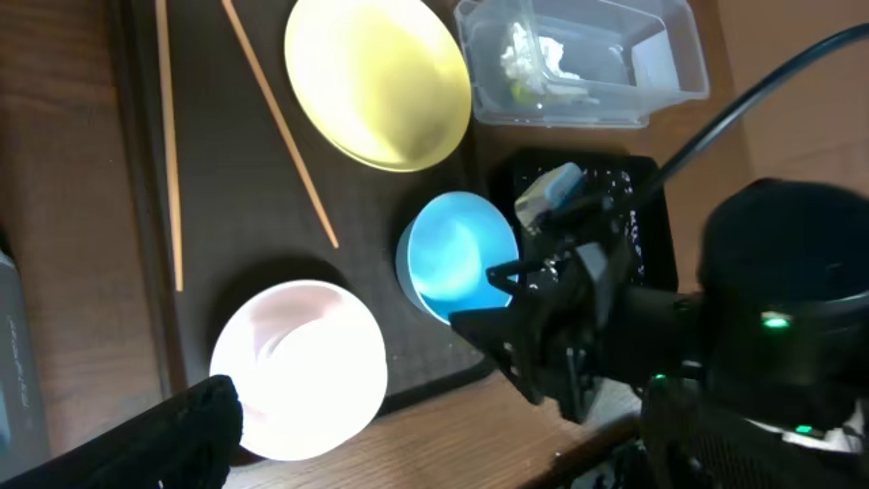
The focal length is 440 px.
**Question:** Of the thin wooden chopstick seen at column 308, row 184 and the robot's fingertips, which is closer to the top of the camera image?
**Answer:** the thin wooden chopstick seen at column 308, row 184

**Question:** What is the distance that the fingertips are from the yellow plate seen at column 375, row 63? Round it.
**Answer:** ~38 centimeters

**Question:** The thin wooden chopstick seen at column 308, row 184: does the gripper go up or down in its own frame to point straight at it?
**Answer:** down

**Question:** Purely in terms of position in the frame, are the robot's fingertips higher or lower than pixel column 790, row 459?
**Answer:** higher

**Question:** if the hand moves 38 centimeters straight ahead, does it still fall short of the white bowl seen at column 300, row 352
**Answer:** nope

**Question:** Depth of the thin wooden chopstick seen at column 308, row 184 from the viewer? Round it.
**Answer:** ~36 centimeters

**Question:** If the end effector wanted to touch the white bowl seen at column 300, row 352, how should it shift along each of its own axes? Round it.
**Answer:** left 11 centimeters, then down 15 centimeters, then forward 20 centimeters

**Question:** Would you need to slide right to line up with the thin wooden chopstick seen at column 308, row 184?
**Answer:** nope

